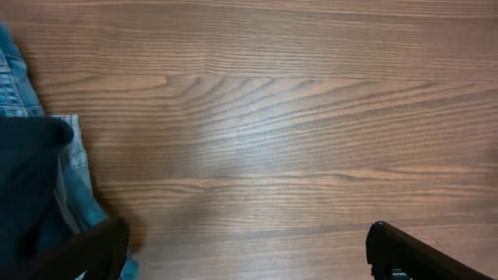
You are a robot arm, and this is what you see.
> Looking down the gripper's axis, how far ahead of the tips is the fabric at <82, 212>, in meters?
Roughly 0.119 m ahead of the tips.
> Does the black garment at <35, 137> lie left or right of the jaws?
The answer is left.
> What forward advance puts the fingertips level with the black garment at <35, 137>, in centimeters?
About 6.6 cm.
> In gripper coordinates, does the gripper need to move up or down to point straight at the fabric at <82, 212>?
It's down.
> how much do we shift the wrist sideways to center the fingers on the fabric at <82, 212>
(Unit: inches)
6.5 in left or so.
